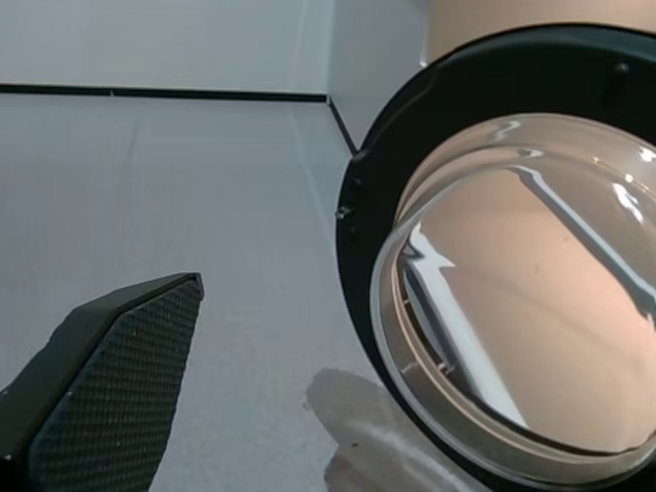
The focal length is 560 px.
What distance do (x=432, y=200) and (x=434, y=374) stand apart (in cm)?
14.1

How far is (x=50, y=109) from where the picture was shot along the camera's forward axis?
151.2 centimetres

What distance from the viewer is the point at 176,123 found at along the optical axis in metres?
1.531

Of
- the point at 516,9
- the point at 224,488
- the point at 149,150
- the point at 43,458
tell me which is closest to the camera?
the point at 43,458

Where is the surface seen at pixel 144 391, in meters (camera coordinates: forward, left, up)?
(0.089, 0.028, -0.022)

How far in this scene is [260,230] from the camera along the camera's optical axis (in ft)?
3.806

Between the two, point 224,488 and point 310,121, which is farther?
point 310,121

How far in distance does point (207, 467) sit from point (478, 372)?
0.439m

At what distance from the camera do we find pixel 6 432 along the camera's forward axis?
2.56 inches

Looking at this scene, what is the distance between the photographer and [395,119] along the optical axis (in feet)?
1.456

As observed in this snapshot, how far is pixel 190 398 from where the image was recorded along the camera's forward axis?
80.1cm

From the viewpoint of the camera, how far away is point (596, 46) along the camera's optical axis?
1.030 feet

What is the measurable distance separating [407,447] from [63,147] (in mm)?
1052

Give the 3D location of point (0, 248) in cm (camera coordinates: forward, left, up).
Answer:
(102.2, 56.8, -0.5)

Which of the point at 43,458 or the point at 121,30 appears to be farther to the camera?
the point at 121,30

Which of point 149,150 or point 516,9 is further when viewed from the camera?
point 149,150

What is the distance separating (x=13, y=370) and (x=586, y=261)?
2.523ft

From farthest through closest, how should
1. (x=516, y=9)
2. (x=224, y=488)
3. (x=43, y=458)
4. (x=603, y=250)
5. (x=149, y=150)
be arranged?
(x=149, y=150)
(x=516, y=9)
(x=224, y=488)
(x=603, y=250)
(x=43, y=458)

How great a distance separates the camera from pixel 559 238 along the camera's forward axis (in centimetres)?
36.4

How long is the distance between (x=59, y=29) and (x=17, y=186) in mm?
573

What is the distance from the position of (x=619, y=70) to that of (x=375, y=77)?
1.009 meters

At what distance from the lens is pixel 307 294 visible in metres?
1.011

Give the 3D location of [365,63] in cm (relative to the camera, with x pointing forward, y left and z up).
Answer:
(134.6, -9.3, 44.1)
